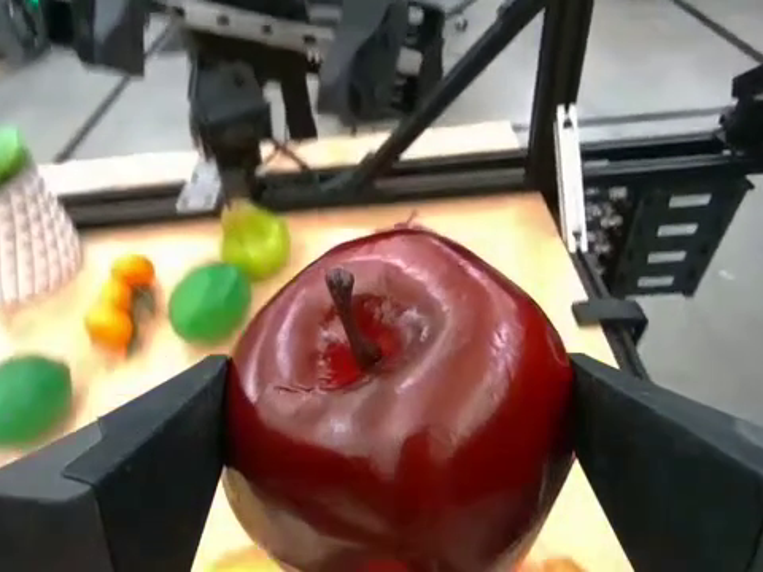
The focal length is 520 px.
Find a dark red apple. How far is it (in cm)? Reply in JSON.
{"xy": [398, 402], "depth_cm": 8.1}
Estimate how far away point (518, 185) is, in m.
0.605
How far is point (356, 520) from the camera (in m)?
0.079
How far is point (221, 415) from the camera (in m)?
0.096
